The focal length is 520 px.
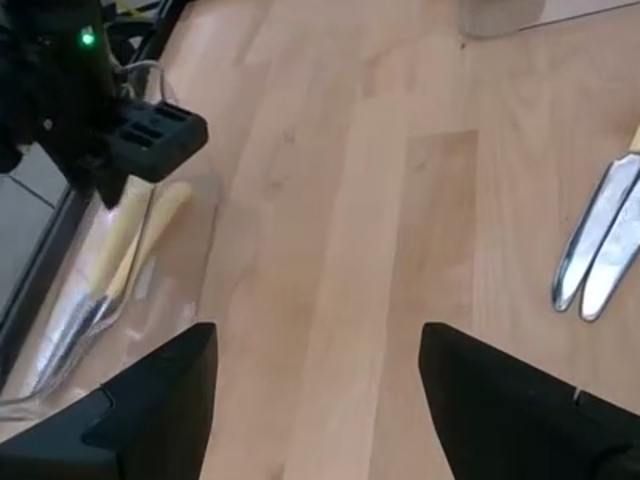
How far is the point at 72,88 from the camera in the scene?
282 mm

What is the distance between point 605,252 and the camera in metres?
0.29

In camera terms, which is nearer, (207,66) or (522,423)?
(522,423)

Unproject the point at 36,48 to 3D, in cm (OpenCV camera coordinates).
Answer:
(-15.0, -10.1, 26.3)

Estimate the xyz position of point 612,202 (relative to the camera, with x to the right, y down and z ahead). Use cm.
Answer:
(16.4, -2.1, 30.8)

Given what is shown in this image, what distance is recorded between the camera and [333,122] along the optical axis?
432 millimetres

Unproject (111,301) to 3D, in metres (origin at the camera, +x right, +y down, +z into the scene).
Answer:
(-0.167, 0.049, 0.397)

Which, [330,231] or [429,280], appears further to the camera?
[330,231]

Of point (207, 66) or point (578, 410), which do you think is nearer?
point (578, 410)

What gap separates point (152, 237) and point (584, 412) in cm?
39.8

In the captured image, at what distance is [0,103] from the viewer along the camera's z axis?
258 mm

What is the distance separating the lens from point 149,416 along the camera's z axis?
0.06 m

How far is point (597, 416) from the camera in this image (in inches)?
2.69

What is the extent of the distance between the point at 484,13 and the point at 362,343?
11.78 inches

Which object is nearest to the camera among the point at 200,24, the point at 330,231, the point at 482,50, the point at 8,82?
the point at 8,82

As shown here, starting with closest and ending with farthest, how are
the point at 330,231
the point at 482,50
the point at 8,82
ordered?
the point at 8,82 < the point at 330,231 < the point at 482,50

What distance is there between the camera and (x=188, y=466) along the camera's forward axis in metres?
0.08

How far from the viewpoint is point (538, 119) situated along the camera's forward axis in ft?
1.19

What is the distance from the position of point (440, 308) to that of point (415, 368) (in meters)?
0.04

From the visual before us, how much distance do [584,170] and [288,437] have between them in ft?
0.78

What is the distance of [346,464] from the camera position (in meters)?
0.27

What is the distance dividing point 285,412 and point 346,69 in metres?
0.30

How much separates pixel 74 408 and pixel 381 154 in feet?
1.14
